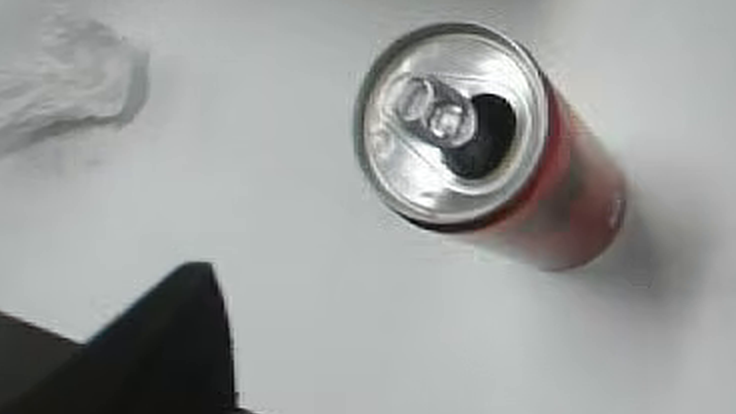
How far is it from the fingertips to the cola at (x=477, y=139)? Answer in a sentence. Measured at the fingertips, my distance to the cola at (x=477, y=139) is 5.2in.
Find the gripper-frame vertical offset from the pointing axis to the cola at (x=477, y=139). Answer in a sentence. The gripper's vertical error to the cola at (x=477, y=139), expressed in its own frame, is 1.3in down.
